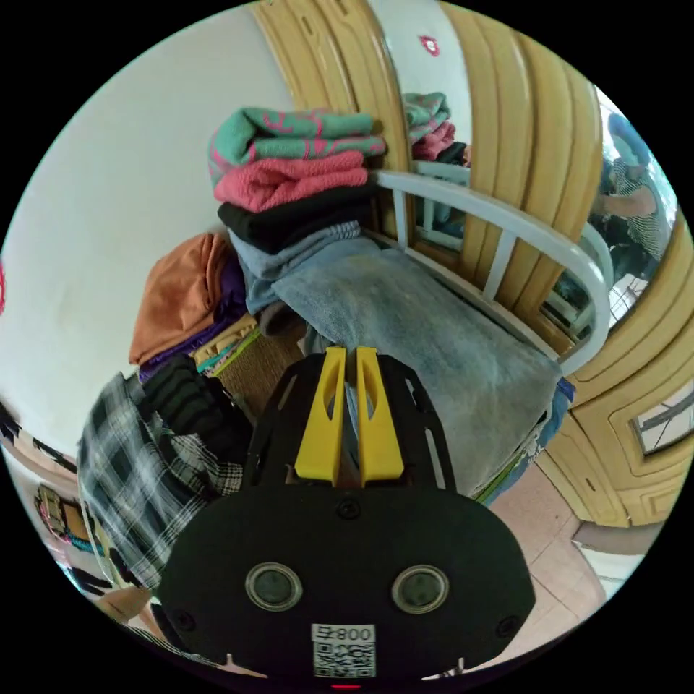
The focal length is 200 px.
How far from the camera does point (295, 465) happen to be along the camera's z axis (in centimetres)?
6.0

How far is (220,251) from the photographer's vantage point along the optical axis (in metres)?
0.51

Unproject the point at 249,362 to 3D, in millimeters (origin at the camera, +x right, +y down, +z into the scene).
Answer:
(-270, 27, 509)

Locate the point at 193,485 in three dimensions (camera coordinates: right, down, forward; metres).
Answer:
(-0.165, 0.140, 0.148)

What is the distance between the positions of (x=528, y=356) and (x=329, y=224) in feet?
1.56

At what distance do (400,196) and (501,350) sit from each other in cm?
39.9

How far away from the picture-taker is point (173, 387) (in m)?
0.22

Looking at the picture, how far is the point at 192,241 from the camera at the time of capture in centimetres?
52.2

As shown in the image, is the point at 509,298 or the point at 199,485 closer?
the point at 199,485

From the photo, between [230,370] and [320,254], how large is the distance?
15.21 inches

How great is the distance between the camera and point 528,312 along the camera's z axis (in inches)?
14.20

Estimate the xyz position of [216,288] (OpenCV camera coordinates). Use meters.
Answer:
(-0.339, -0.161, 0.437)

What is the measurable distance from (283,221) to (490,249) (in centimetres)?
43.5

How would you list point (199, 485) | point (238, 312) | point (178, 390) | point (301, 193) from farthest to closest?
point (238, 312) > point (301, 193) > point (178, 390) > point (199, 485)

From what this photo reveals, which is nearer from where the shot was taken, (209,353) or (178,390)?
(178,390)

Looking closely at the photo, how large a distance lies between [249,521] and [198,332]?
52.5 cm

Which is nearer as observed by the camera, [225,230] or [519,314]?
[519,314]

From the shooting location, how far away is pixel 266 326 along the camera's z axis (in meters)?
0.48

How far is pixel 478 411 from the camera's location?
264 mm

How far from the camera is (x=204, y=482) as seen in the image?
0.16 metres

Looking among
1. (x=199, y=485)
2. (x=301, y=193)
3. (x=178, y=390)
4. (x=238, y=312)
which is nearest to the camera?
(x=199, y=485)

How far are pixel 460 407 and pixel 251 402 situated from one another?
455 millimetres

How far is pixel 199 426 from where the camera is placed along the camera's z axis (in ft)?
0.65
